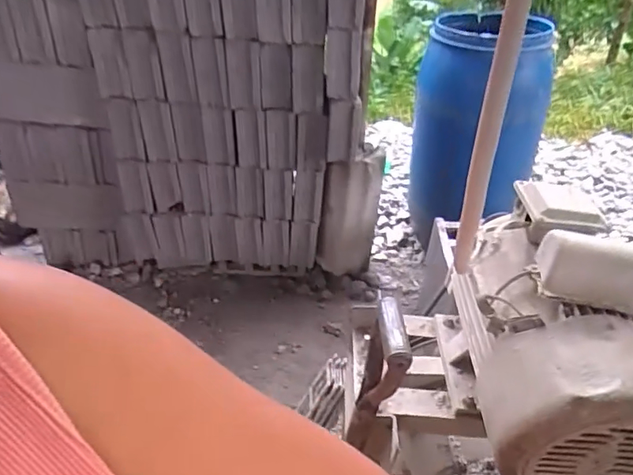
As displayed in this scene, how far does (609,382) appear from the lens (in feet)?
1.777

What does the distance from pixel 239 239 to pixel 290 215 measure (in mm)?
237

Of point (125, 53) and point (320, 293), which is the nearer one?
point (125, 53)

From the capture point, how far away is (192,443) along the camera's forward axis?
8.53 inches

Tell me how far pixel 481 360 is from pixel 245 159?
123.3 centimetres

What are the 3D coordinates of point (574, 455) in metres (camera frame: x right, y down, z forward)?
(0.323, 0.273, 0.586)

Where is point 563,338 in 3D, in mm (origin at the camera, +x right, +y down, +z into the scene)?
(319, 130, 611)

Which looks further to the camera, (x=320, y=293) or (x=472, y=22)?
(x=320, y=293)

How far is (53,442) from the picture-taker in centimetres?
16.3

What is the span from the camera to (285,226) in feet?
6.172

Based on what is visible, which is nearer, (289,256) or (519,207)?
(519,207)

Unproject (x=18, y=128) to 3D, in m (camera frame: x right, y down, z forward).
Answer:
(-1.020, -0.374, 1.800)

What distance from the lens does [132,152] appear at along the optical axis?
1.825 m

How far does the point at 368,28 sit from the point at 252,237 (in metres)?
0.858

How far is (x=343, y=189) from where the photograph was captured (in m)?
1.833

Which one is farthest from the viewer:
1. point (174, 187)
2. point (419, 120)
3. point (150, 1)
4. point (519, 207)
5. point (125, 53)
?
point (419, 120)

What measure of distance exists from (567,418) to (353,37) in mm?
1223

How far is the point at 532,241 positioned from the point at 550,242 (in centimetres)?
7.5

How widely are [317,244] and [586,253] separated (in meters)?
1.434

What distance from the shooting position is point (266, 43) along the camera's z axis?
1.531 meters

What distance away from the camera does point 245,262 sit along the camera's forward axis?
2.014 metres

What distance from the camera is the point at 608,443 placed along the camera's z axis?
1.863 feet

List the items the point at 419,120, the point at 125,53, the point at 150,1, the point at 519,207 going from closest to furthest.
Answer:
the point at 519,207 < the point at 150,1 < the point at 125,53 < the point at 419,120
